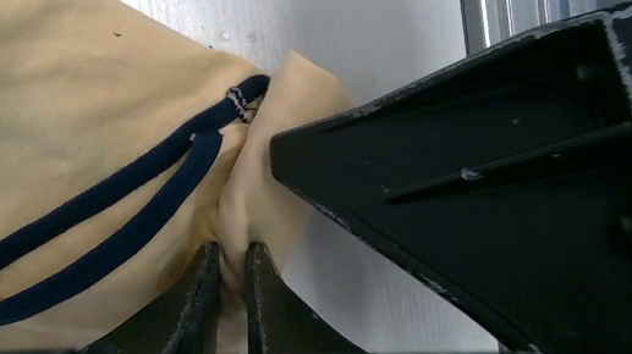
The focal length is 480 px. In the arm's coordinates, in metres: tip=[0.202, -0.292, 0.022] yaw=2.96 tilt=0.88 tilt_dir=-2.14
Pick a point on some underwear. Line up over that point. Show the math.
Underwear: pixel (48, 154)
Spot straight below the gripper: (234, 247)
Gap right in the picture ≈ -0.053 m
Gap up in the picture ≈ 0.029 m
Picture right, in the arm's axes = (cos(yaw), sin(yaw)) = (cos(2.96), sin(2.96)) = (-0.984, 0.181)
Picture up, in the arm's axes = (-sin(yaw), cos(yaw)) = (-0.181, -0.984)
Move = gap right × picture right + gap up × picture up = -0.053 × (-0.984, 0.181) + 0.029 × (-0.181, -0.984) = (0.047, -0.038) m
Target = tip + move = (0.202, -0.292) + (0.047, -0.038) = (0.249, -0.330) m
Distance to move = √(0.047² + (-0.038)²) = 0.060 m
Lined up before the move (within 0.02 m)? 0.060 ≥ 0.02, so no
